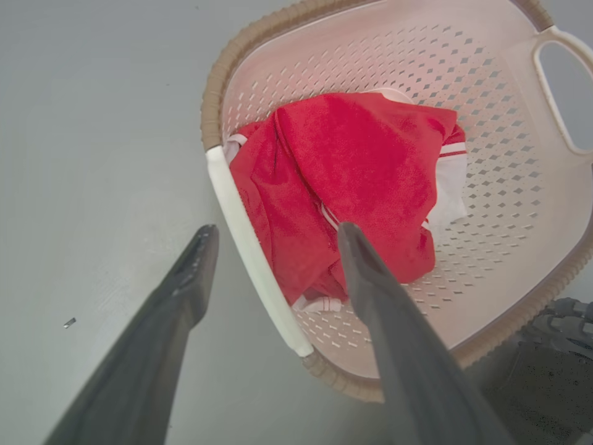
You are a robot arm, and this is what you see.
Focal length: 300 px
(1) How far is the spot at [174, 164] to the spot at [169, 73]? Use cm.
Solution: 10.1 cm
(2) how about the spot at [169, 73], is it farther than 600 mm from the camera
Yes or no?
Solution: no
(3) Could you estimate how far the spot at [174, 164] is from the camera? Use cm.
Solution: 31.3 cm
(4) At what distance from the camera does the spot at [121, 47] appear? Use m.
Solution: 0.302 m
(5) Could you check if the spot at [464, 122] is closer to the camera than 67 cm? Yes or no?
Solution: yes
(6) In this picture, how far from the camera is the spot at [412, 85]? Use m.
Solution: 0.312 m
